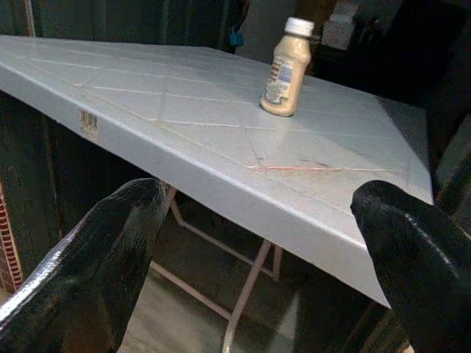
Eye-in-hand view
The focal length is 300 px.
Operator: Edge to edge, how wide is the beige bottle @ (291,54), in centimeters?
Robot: 4.8 centimeters.
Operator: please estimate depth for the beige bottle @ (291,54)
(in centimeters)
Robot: 42.8 centimeters.
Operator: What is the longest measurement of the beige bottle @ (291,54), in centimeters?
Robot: 13.5 centimeters.
